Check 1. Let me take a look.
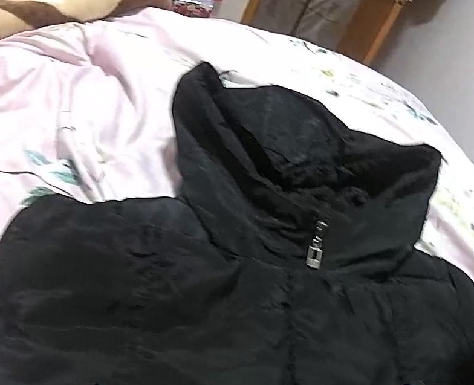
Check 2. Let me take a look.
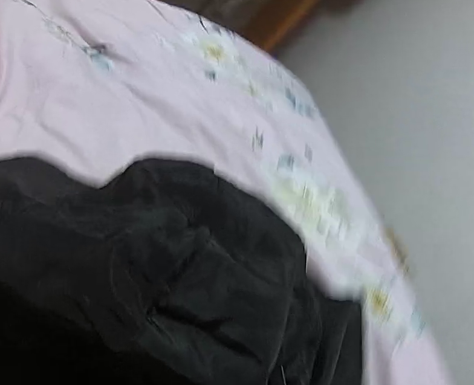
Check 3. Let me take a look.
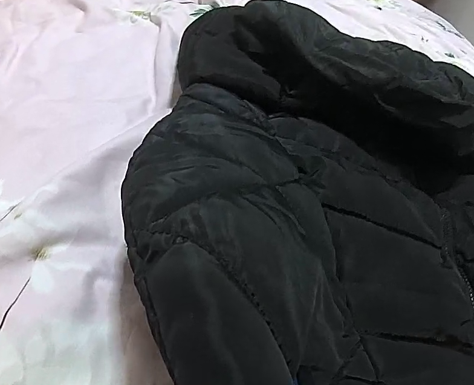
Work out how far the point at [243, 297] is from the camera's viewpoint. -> 0.116 m
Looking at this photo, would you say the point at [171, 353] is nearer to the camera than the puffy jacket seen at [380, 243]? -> yes
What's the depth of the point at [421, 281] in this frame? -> 0.215 m
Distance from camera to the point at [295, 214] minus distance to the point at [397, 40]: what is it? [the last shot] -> -0.515 m
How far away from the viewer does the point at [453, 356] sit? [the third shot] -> 0.176 m
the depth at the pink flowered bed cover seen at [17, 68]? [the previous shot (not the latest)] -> 0.438 m
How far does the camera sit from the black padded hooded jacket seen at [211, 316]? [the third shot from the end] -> 0.219 m
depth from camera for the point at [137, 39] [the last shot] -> 0.456 m
